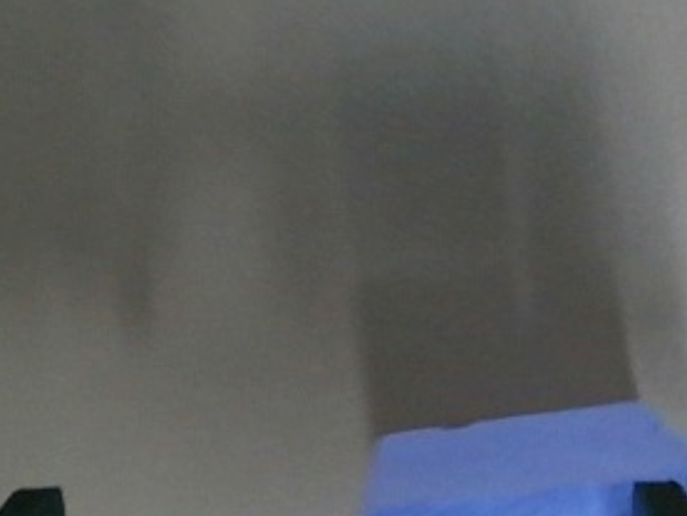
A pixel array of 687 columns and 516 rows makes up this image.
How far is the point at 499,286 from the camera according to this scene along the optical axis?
21.9cm

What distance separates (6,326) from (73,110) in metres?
0.053

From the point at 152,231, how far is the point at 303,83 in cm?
4.9

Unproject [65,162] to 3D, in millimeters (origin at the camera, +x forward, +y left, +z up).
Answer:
(230, 65, 23)

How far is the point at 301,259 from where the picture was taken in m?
0.224

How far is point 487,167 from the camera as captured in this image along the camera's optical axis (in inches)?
8.63

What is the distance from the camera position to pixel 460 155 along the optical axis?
0.220 m

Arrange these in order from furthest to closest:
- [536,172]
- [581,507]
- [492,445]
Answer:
[536,172], [492,445], [581,507]

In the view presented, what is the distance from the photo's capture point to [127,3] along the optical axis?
0.751ft

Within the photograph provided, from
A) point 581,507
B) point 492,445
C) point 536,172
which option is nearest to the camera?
point 581,507

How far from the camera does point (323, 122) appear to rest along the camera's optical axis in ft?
0.734

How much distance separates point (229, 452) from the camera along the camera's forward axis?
22.6 cm

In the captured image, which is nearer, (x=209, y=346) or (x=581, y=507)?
(x=581, y=507)

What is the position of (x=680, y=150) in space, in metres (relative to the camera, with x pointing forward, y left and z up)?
(0.214, -0.078, 0.025)

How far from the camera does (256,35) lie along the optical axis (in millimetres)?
225

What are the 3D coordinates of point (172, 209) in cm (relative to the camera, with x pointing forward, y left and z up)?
(22.8, 4.0, 1.2)

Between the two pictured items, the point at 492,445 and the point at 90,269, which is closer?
the point at 492,445

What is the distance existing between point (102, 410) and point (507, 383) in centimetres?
9.3

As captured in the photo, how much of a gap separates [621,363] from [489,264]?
3.7 centimetres

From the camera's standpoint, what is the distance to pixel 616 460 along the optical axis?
6.93 inches

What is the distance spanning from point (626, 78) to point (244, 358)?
10.9 centimetres

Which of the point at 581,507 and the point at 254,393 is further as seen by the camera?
the point at 254,393

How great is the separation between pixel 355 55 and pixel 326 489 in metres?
0.099
